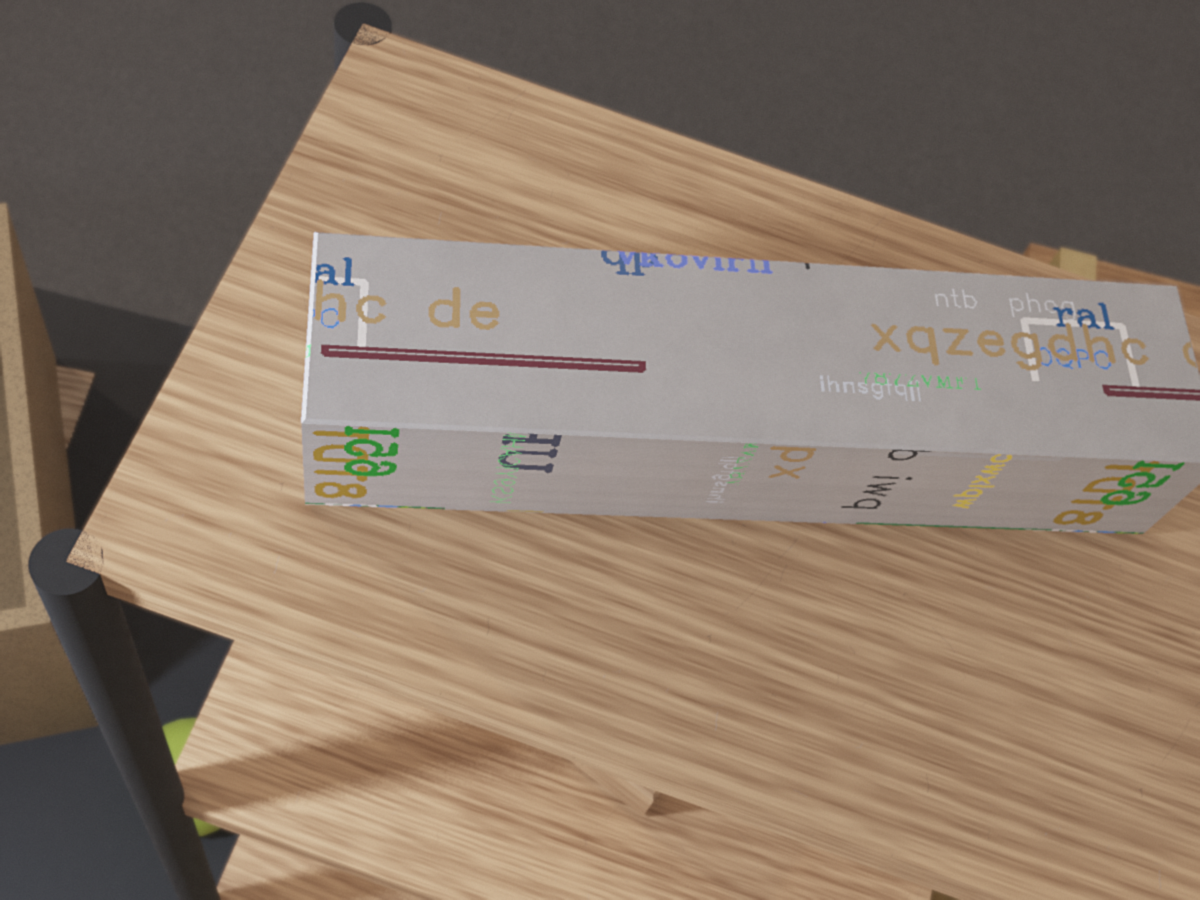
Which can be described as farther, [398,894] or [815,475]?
[398,894]

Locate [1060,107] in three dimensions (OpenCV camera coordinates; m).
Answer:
(0.730, -0.543, 2.368)

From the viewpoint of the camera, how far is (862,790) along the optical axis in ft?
1.064

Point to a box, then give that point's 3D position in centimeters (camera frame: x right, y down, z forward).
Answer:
(741, 389), at (3.0, -1.3, 32.1)

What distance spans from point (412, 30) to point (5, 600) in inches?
59.33

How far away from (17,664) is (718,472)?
0.570m

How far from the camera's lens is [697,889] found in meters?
0.502

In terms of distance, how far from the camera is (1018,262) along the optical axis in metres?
0.400

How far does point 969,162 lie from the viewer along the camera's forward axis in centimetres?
228.4

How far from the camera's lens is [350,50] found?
1.309 feet

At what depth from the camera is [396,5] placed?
7.399ft

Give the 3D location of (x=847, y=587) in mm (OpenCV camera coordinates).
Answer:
(57, 32, 347)

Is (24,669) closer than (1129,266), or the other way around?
(24,669)

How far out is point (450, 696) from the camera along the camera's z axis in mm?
320

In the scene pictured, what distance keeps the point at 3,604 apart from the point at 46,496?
0.135 m

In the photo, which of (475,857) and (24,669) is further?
(24,669)

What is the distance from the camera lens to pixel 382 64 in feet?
1.307

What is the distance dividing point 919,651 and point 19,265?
2.253ft
